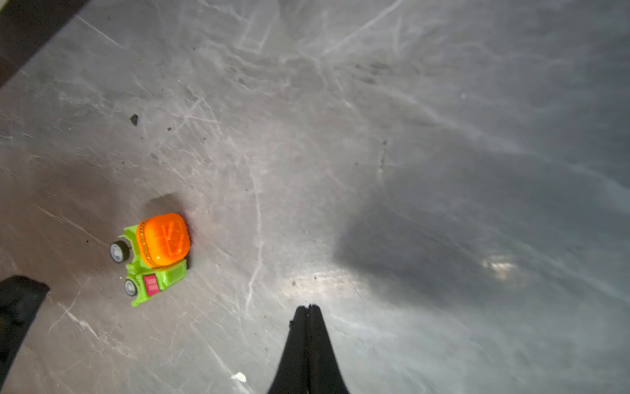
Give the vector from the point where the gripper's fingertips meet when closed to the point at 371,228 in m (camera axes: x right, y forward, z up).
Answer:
(0.032, 0.014, 0.033)

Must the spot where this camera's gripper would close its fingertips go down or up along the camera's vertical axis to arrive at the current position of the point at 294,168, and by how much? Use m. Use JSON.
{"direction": "up", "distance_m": 0.061}

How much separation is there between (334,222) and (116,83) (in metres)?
0.174

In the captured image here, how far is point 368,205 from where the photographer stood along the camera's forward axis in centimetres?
10.7

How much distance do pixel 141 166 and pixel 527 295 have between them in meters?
0.227

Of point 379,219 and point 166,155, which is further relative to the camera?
point 166,155

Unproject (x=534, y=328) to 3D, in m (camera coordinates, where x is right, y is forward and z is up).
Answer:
(0.094, 0.092, -0.054)

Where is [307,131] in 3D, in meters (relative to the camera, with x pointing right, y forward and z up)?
(0.000, 0.112, 0.028)

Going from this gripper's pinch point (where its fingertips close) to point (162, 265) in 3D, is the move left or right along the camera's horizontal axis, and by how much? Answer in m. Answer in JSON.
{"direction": "left", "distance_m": 0.089}

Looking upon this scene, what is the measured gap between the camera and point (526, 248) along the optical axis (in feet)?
0.290

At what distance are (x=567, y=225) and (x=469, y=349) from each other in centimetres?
6.4

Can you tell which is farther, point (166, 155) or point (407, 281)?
point (166, 155)

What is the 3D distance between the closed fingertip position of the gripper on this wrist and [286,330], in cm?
5.3

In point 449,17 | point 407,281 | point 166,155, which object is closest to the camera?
point 449,17

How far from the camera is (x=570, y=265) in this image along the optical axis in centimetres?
8.5

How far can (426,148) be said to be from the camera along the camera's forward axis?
9.5 centimetres

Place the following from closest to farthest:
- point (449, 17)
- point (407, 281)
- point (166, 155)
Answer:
point (449, 17) → point (407, 281) → point (166, 155)

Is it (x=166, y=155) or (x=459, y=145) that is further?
(x=166, y=155)

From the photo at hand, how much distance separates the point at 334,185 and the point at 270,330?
98 mm

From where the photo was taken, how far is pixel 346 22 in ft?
0.323

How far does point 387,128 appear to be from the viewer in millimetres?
99

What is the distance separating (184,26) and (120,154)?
10.0cm

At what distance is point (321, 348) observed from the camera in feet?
0.226

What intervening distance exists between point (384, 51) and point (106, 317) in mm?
301

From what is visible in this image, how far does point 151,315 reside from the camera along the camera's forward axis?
18.2 centimetres

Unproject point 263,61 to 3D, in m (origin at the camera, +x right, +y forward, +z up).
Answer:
(-0.023, 0.115, 0.062)

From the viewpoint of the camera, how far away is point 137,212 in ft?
0.551
